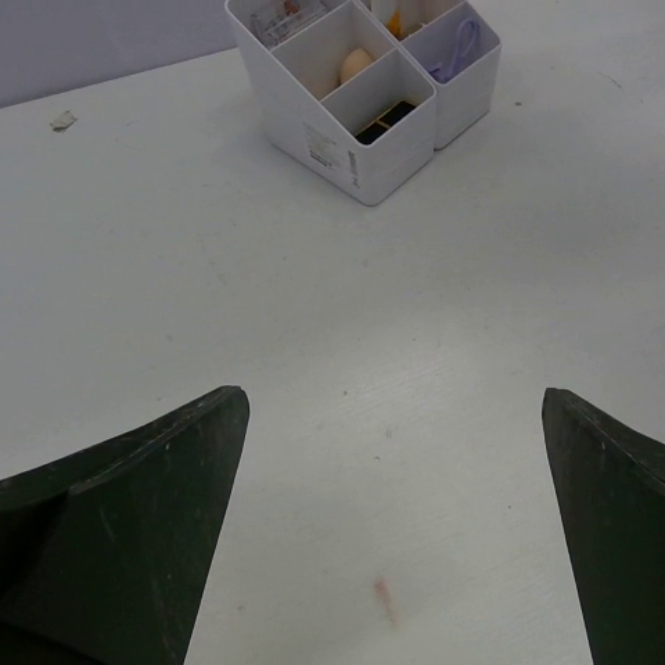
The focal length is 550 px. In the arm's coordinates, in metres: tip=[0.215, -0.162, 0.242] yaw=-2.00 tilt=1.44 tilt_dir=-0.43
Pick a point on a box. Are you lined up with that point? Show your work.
Box: at (331, 139)
Spot straight below the gripper: (400, 554)
Offset right in the picture ~ -0.062 m
Offset up in the picture ~ 0.306 m
Picture right, in the arm's axes = (cos(yaw), sin(yaw)) = (cos(-2.00), sin(-2.00)) = (-0.416, -0.909)
Picture up, in the arm's axes = (-sin(yaw), cos(yaw)) = (0.909, -0.416)
Move = offset right * picture right + offset up * picture up = -0.062 * (-0.416, -0.909) + 0.306 * (0.909, -0.416) = (0.304, -0.071) m
Target = tip + move = (0.215, -0.162) + (0.304, -0.071) = (0.519, -0.233) m
Distance to move = sqrt(0.304**2 + (-0.071)**2) = 0.312 m
Lined up (within 0.02 m)? 0.312 >= 0.02, so no
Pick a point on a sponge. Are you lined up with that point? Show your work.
Sponge: at (355, 65)
Spot straight below the gripper: (400, 554)
Offset right in the picture ~ -0.048 m
Offset up in the picture ~ 0.387 m
Picture right, in the arm's axes = (cos(yaw), sin(yaw)) = (cos(-2.00), sin(-2.00)) = (-0.416, -0.909)
Picture up, in the arm's axes = (-sin(yaw), cos(yaw)) = (0.909, -0.416)
Move = offset right * picture right + offset up * picture up = -0.048 * (-0.416, -0.909) + 0.387 * (0.909, -0.416) = (0.372, -0.117) m
Target = tip + move = (0.215, -0.162) + (0.372, -0.117) = (0.587, -0.279) m
Distance to move = sqrt(0.372**2 + (-0.117)**2) = 0.390 m
Lined up (within 0.02 m)? 0.390 >= 0.02, so no
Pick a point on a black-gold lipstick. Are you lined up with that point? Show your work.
Black-gold lipstick: at (383, 118)
Spot straight below the gripper: (400, 554)
Offset right in the picture ~ -0.022 m
Offset up in the picture ~ 0.351 m
Picture right, in the arm's axes = (cos(yaw), sin(yaw)) = (cos(-2.00), sin(-2.00)) = (-0.416, -0.909)
Picture up, in the arm's axes = (-sin(yaw), cos(yaw)) = (0.909, -0.416)
Move = offset right * picture right + offset up * picture up = -0.022 * (-0.416, -0.909) + 0.351 * (0.909, -0.416) = (0.328, -0.126) m
Target = tip + move = (0.215, -0.162) + (0.328, -0.126) = (0.543, -0.288) m
Distance to move = sqrt(0.328**2 + (-0.126)**2) = 0.351 m
Lined up (within 0.02 m)? 0.351 >= 0.02, so no
